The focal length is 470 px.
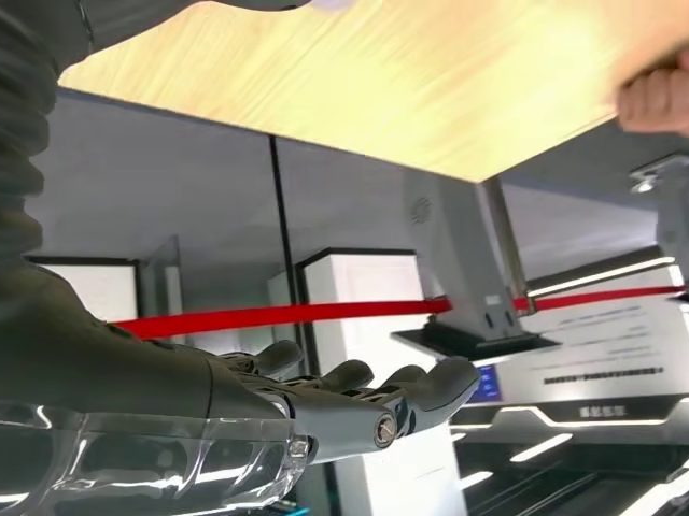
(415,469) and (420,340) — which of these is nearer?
(420,340)

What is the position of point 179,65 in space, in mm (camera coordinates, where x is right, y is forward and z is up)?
(-124, 351, 145)

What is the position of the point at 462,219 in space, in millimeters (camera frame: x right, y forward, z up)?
(385, 1500, 124)

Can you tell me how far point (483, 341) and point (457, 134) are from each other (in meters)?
0.960

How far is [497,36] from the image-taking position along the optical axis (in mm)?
372

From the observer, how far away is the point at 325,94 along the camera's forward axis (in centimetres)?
41.6

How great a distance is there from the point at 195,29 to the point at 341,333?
122.78 inches

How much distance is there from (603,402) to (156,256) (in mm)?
5819

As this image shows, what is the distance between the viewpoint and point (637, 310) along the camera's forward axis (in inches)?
227.42

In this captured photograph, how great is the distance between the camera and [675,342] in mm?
5450

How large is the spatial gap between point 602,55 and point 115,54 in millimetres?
408

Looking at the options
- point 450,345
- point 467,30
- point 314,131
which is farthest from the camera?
point 450,345

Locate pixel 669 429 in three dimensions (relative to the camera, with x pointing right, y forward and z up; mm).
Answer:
(3809, 5239, -2015)

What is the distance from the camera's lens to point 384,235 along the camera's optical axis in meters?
3.697

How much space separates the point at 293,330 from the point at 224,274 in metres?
0.772

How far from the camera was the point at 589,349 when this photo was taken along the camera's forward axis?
615.5 cm

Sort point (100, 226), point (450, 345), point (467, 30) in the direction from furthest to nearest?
point (100, 226)
point (450, 345)
point (467, 30)

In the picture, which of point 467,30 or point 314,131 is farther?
point 314,131

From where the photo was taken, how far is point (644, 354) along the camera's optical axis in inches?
224.18

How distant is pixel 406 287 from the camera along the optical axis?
406.2 cm

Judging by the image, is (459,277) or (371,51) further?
(459,277)

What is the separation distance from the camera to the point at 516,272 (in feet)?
6.545

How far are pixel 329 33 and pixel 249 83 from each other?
0.274 ft
